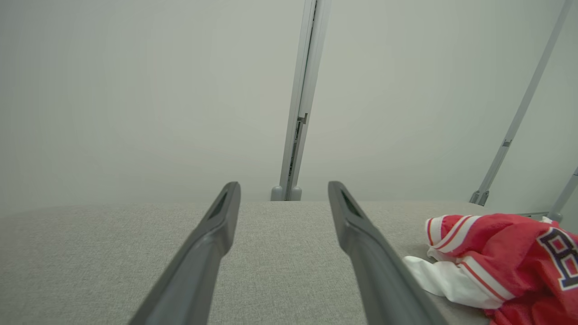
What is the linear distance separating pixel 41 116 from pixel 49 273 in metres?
0.54

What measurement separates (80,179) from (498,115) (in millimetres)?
1535

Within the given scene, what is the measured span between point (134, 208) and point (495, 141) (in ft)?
4.41

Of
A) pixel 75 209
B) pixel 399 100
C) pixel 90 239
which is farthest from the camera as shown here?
pixel 399 100

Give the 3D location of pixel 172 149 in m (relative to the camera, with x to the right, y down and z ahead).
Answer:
(-0.338, -0.070, 0.639)

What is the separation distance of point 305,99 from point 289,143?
0.15 metres

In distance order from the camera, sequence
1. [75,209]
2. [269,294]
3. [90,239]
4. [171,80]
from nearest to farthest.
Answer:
[269,294]
[90,239]
[75,209]
[171,80]

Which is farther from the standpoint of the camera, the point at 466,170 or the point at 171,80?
the point at 466,170

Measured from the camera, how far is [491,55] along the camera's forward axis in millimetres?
781

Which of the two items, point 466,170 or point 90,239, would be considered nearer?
point 90,239

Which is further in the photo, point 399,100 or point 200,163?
point 399,100

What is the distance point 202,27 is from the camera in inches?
21.45

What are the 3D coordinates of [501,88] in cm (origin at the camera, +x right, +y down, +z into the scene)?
(86.0, -34.4, 85.2)

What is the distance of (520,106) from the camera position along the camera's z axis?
915 mm

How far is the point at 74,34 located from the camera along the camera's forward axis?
48.0cm

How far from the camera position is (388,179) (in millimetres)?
890

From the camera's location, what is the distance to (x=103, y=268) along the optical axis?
23.7cm

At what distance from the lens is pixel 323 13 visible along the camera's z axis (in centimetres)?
60.2

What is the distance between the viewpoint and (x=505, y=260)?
8.41 inches

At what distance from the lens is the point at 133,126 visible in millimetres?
590

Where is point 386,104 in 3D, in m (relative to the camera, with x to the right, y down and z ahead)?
(0.337, -0.238, 0.754)

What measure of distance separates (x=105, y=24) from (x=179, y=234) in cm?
54.5

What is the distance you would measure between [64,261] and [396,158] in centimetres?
93.1
